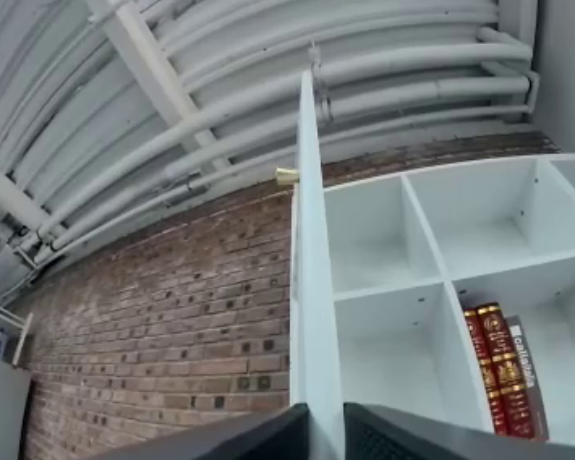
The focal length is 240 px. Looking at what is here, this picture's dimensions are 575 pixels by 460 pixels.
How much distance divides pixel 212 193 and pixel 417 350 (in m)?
1.39

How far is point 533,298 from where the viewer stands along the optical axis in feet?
1.30

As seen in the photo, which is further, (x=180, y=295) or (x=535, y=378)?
(x=180, y=295)

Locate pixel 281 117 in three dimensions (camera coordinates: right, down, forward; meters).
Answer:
(-0.037, -0.529, 1.146)

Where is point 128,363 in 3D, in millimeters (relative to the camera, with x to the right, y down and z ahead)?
(-742, 562, 922)

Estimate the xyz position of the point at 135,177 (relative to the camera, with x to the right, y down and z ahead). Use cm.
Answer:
(-98.0, -36.7, 151.9)

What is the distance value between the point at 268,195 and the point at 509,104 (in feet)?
4.37

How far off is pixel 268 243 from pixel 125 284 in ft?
3.15

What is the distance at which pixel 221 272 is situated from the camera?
1.06 metres

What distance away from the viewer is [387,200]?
2.047ft

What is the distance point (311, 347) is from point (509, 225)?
85.7 cm

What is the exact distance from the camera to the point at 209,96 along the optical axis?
145.5 cm

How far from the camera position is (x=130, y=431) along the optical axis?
0.69 metres

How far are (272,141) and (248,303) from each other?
80.8 cm

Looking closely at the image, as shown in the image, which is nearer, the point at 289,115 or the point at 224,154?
the point at 289,115

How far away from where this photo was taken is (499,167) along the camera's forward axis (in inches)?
20.10

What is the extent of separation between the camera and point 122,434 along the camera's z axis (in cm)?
69.0

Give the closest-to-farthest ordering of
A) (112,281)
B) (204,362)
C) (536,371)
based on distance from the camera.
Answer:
(536,371) < (204,362) < (112,281)

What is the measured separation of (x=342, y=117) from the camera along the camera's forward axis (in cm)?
108.7

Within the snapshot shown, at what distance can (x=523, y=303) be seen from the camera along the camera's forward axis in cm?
41.2

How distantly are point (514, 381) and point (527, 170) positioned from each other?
1.850 feet

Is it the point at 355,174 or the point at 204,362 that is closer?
the point at 204,362

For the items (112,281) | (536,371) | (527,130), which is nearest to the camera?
(536,371)
